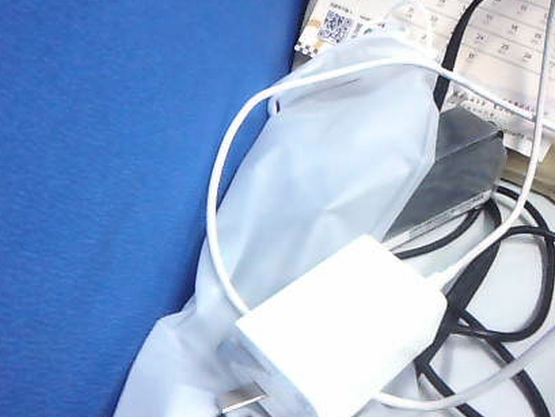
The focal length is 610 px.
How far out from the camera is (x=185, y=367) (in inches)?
8.35

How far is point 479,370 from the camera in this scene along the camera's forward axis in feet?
0.818

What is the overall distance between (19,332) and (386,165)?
16.6cm

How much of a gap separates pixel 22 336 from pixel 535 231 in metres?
0.239

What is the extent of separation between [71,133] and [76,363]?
0.235ft

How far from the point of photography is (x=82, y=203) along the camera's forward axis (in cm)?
17.9

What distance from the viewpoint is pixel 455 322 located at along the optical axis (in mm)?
262

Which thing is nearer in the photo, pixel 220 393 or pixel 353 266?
pixel 220 393

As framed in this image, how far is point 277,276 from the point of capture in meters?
0.241

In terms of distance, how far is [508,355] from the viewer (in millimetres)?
250

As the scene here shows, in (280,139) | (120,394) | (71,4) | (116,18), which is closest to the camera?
(71,4)

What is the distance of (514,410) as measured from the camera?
23.6cm

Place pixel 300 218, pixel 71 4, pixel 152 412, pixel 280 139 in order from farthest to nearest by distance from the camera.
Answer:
pixel 280 139
pixel 300 218
pixel 152 412
pixel 71 4

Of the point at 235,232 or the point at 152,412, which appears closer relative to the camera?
the point at 152,412

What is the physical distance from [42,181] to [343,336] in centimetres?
10.7

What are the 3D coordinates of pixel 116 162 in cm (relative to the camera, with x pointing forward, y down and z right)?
(19.4, -1.4, -5.0)

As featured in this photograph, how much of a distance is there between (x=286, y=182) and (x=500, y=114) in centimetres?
12.6

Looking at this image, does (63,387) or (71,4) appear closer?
(71,4)

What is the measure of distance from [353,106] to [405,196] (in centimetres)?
6.1

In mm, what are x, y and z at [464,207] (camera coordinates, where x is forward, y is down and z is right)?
(307, -1, 94)

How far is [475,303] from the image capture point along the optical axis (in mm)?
276

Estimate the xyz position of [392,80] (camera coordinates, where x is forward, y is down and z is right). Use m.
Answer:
(0.318, -0.067, 0.060)

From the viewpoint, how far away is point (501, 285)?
28.4 cm
